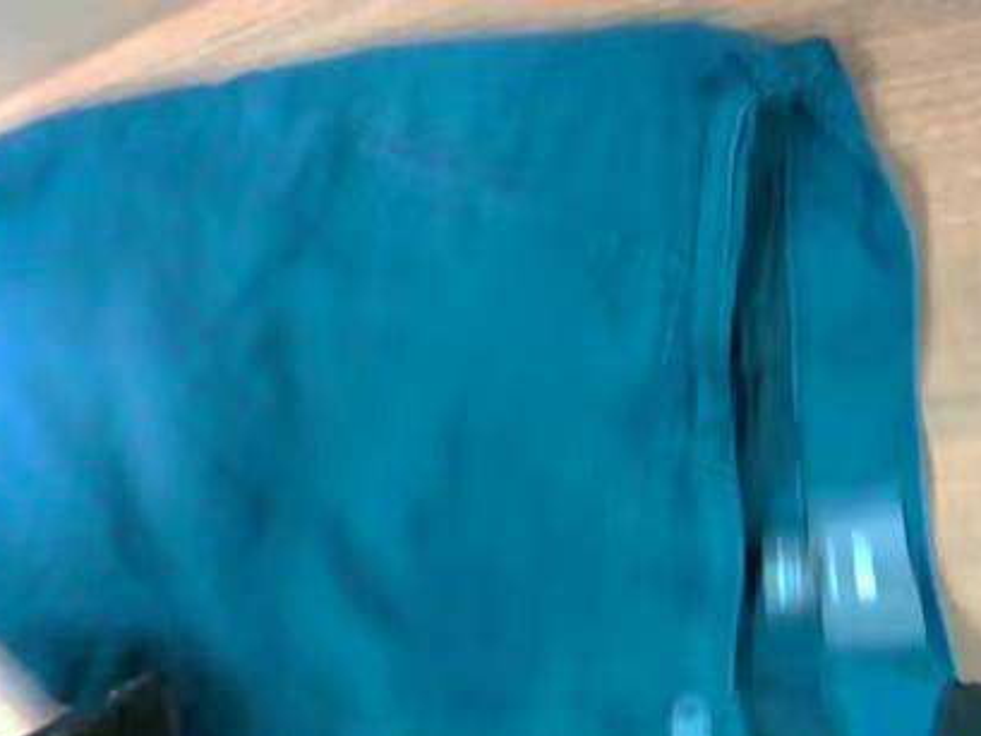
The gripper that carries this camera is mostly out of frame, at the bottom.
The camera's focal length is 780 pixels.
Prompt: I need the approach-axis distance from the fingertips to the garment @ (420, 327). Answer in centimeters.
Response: Ignoring sideways offset, the garment @ (420, 327) is ahead of the fingertips along the tool axis by 23.0 cm.

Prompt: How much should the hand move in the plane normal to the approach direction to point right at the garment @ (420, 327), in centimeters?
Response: To line the gripper up with the garment @ (420, 327) in its own frame, it should move 6.4 cm to the left and 2.1 cm down.

